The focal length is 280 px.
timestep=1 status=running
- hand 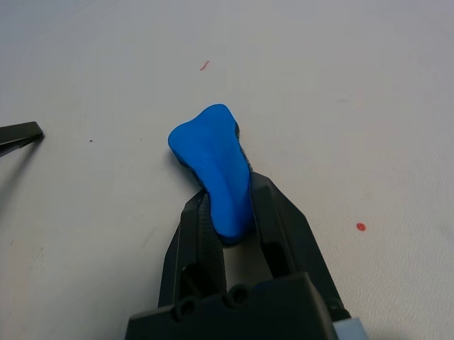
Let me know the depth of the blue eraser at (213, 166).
In this image, the depth of the blue eraser at (213, 166) is roughly 5 in.
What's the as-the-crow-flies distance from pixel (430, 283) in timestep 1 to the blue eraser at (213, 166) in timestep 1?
From pixel (430, 283) in timestep 1 to the blue eraser at (213, 166) in timestep 1 it is 4 in.
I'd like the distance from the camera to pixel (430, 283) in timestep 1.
Pixel (430, 283) in timestep 1 sits 4 in from the camera.
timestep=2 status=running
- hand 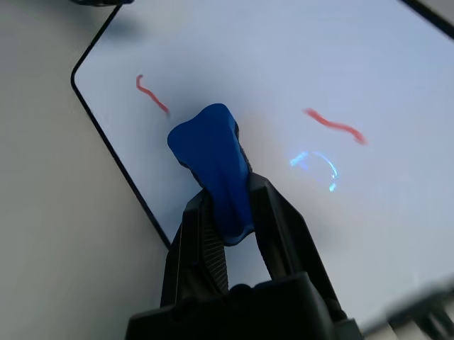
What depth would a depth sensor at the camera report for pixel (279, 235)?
The camera sees pixel (279, 235) at a depth of 3 in.
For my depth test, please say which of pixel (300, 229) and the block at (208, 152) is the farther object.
Comparing pixel (300, 229) with the block at (208, 152), the object at greater depth is the block at (208, 152).
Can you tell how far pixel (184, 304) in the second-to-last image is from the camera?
Seen from the camera, pixel (184, 304) in the second-to-last image lies at a depth of 3 in.
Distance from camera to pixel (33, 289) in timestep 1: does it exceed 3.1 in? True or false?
True
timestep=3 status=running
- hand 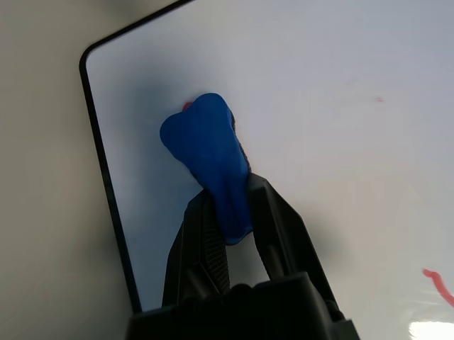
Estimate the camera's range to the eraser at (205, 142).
In camera coordinates, the eraser at (205, 142) has a depth of 5 in.
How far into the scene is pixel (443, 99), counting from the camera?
The camera is separated from pixel (443, 99) by 6 in.
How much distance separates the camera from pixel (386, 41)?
Pixel (386, 41) lies at roughly 6 in from the camera.
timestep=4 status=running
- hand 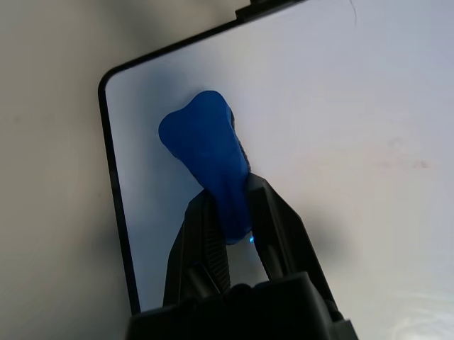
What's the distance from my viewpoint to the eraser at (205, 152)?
From the viewpoint of this photo, the eraser at (205, 152) is 5 in away.
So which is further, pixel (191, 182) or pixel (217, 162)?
Given pixel (191, 182) and pixel (217, 162), the farther one from the lens is pixel (191, 182).
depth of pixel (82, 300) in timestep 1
The z-distance from the camera to pixel (82, 300) in timestep 1 is 5 in.
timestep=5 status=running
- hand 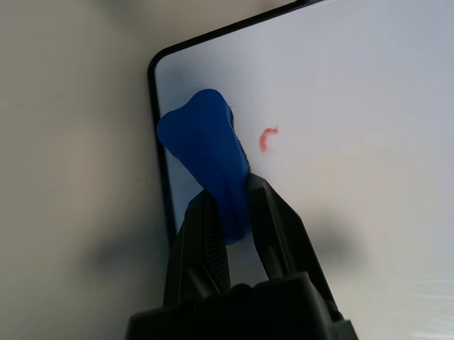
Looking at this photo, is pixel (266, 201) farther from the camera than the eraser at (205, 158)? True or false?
False
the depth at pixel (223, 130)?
In this image, the depth of pixel (223, 130) is roughly 5 in.
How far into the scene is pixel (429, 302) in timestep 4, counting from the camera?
The distance from the camera to pixel (429, 302) in timestep 4 comes out to 5 in.
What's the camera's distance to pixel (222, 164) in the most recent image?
Judging by eye, pixel (222, 164) in the most recent image is 5 in from the camera.
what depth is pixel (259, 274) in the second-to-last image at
The camera sees pixel (259, 274) in the second-to-last image at a depth of 6 in.
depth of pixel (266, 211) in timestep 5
Measured from the camera, pixel (266, 211) in timestep 5 is 4 in away.
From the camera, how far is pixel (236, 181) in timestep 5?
The range from the camera to pixel (236, 181) in timestep 5 is 5 in.
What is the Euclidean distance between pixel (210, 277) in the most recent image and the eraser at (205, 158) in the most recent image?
The 3D distance between pixel (210, 277) in the most recent image and the eraser at (205, 158) in the most recent image comes to 2 in.
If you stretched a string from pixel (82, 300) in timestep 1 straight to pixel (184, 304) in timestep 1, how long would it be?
The estimated distance from pixel (184, 304) in timestep 1 to pixel (82, 300) in timestep 1 is 3 in.
